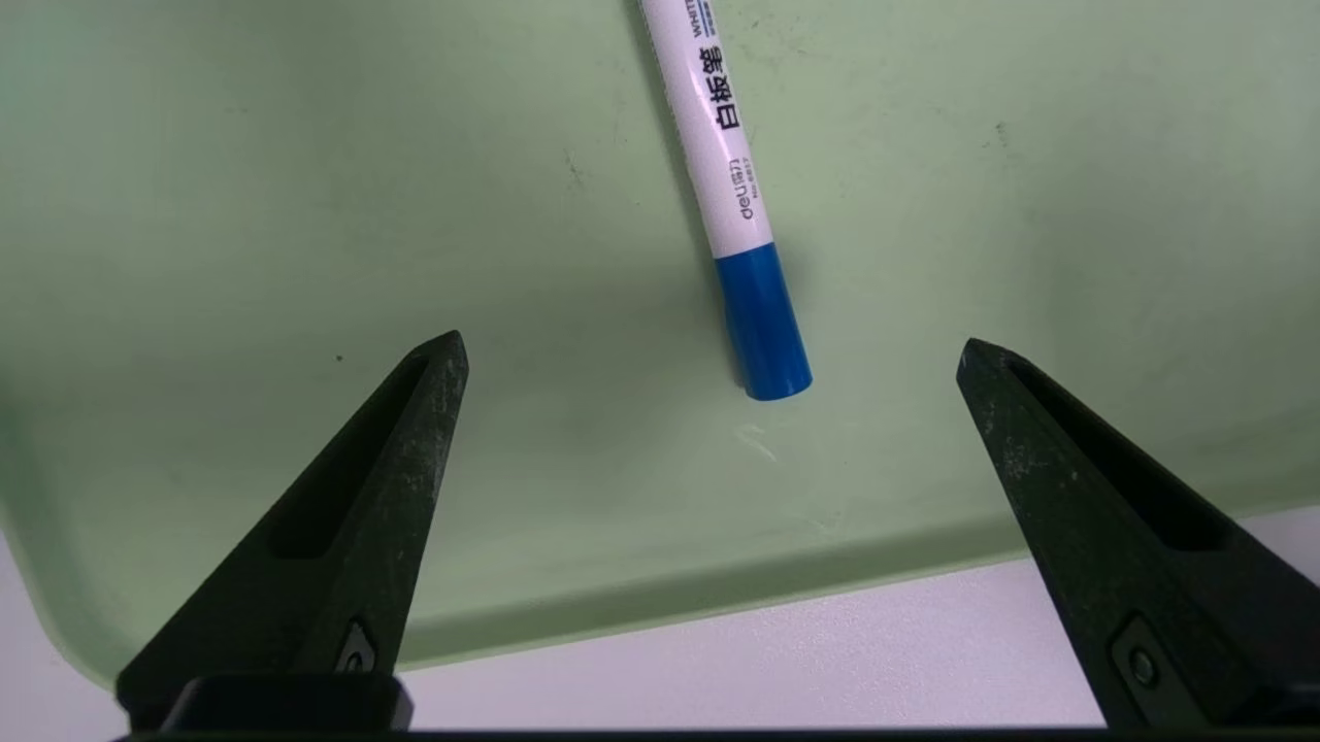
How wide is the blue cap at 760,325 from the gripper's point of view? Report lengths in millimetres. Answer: about 17 mm
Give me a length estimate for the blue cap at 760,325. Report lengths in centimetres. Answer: about 3.8 cm
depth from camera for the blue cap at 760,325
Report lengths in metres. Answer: about 0.166 m
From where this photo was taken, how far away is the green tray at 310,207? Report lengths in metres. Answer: about 0.169 m
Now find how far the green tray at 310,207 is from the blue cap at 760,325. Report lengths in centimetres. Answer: about 11.8 cm
